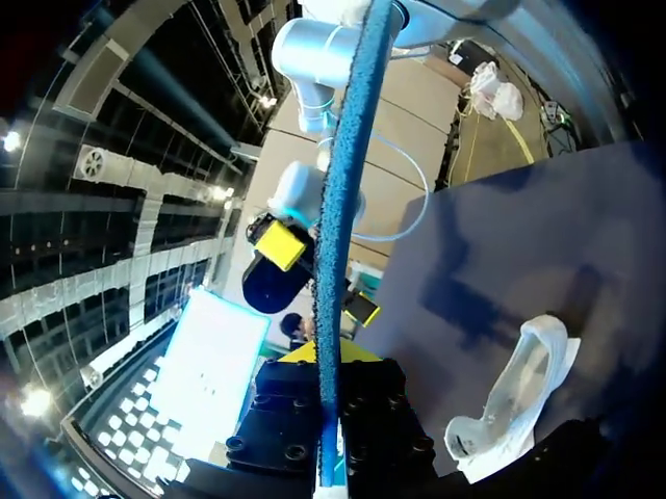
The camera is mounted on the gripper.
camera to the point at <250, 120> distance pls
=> approximately 21.2 feet
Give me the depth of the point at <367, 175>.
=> approximately 6.9 feet
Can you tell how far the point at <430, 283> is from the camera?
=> approximately 2.0 feet
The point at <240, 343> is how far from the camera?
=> approximately 4.4 feet
